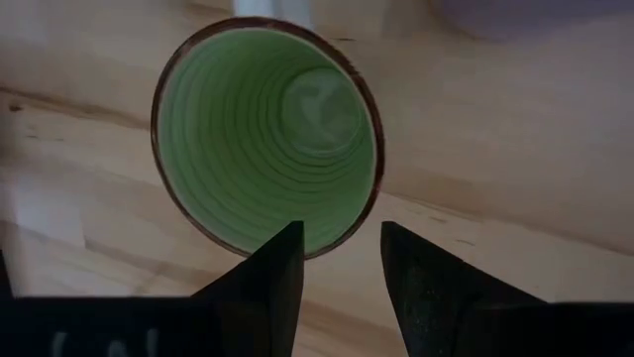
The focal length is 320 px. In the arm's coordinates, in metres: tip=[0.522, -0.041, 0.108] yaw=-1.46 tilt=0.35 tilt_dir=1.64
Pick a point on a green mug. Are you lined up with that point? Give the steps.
Green mug: at (264, 154)
Going straight down, the gripper lands at: (394, 158)
Gap right in the picture ≈ -0.064 m
Gap up in the picture ≈ 0.010 m
Picture right, in the arm's axes = (cos(yaw), sin(yaw)) = (cos(-1.46), sin(-1.46)) = (0.111, -0.994)
Picture up, in the arm's axes = (-sin(yaw), cos(yaw)) = (0.994, 0.111)
Move = gap right × picture right + gap up × picture up = -0.064 × (0.111, -0.994) + 0.010 × (0.994, 0.111) = (0.003, 0.065) m
New position = tip + move = (0.522, -0.041) + (0.003, 0.065) = (0.525, 0.024) m
Distance to move = √(0.003² + 0.065²) = 0.065 m
Lined up (within 0.02 m)? 0.065 ≥ 0.02, so no
